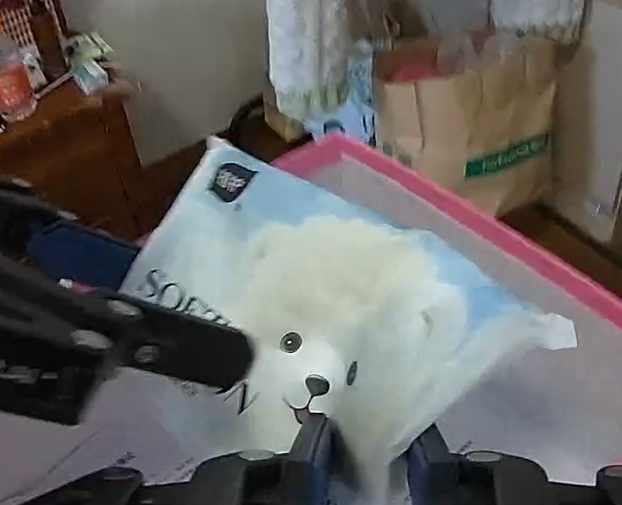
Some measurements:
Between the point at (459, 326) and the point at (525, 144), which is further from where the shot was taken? point at (525, 144)
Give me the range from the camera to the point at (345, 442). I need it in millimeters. 143
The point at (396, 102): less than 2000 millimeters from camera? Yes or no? yes
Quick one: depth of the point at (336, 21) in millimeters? 852
